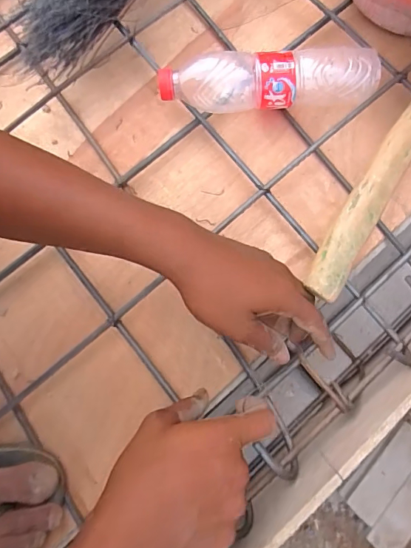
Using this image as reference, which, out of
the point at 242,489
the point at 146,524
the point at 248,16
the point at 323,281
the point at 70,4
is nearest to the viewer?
the point at 146,524

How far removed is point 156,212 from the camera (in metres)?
0.34

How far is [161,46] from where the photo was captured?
516 millimetres

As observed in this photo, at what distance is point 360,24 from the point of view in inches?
17.99

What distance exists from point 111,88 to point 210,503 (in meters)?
0.43

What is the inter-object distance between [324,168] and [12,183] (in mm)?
306

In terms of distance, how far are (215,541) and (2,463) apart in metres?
0.23

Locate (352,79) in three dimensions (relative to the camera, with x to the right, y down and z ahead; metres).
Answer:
(0.151, -0.199, 0.395)

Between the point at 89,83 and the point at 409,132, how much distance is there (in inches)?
14.69

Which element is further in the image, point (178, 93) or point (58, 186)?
point (178, 93)

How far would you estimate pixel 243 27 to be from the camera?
0.49 m

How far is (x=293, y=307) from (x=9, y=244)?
0.32 m

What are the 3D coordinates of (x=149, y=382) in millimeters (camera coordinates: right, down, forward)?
(-51, 101, 468)

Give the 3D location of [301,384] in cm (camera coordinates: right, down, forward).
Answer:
(10.9, 11.7, 49.4)

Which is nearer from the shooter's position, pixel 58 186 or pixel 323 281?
pixel 58 186

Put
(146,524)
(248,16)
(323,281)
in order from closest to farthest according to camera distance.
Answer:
(146,524)
(323,281)
(248,16)

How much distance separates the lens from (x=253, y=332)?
1.168 feet

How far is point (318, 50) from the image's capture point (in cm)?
40.8

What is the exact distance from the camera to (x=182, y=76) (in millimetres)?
414

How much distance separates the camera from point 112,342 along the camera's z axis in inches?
18.50

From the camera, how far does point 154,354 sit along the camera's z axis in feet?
1.52

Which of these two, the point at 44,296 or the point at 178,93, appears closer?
the point at 178,93

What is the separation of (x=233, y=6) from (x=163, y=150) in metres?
0.21
